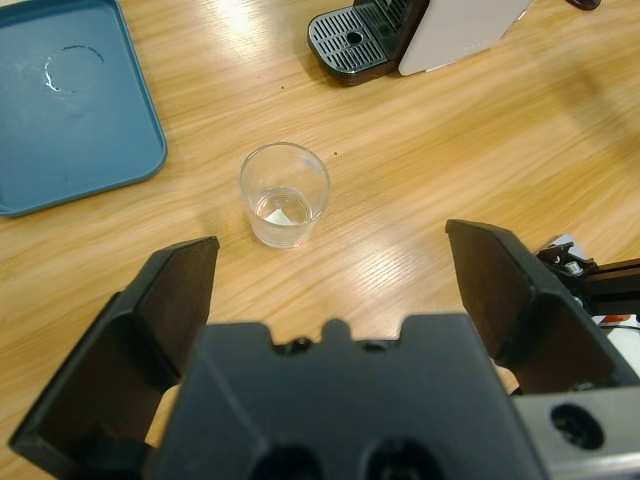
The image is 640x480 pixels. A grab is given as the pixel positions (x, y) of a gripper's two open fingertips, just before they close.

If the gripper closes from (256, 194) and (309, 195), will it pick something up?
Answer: No

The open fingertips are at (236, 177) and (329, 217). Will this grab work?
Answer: Yes

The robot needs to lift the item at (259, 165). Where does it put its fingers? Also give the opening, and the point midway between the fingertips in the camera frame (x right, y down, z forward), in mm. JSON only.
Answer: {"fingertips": [[231, 186], [334, 204]], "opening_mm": 90, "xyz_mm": [-37, -55, 260]}

